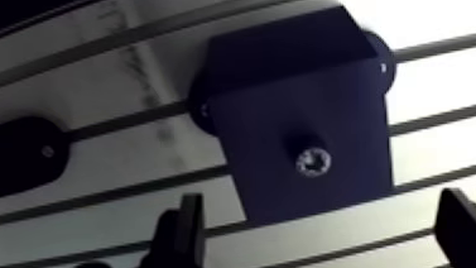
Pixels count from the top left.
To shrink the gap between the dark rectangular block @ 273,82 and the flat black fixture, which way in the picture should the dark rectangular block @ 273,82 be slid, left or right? left
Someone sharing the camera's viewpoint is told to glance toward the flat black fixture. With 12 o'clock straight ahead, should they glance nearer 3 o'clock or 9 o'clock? 9 o'clock
